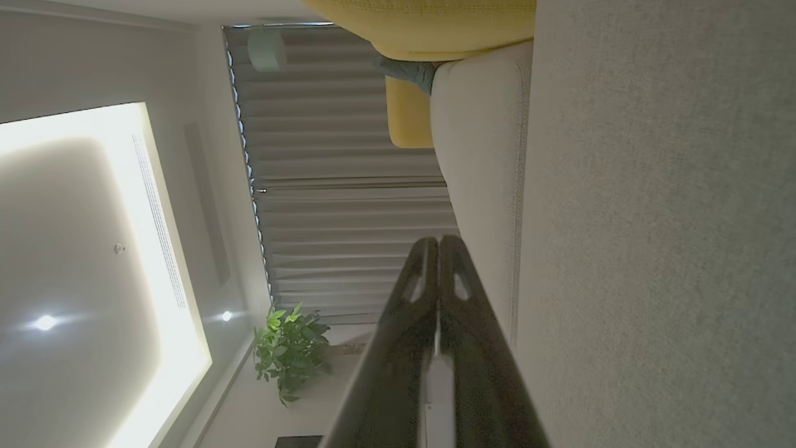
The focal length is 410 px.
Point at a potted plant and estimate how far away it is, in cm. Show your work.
Pixel: (288, 340)
Edge pixels: (258, 375), (320, 323)
Span in pixels = √((320 - 258)² + (375 - 323)²) = 81 px
Real span ≈ 72.0 cm
Depth = focal length · real span / span in pixels = 410 · 72.0 / 81 = 364.4 cm
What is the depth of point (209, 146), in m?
3.803
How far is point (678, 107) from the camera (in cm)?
17.2
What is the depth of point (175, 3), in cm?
226.1
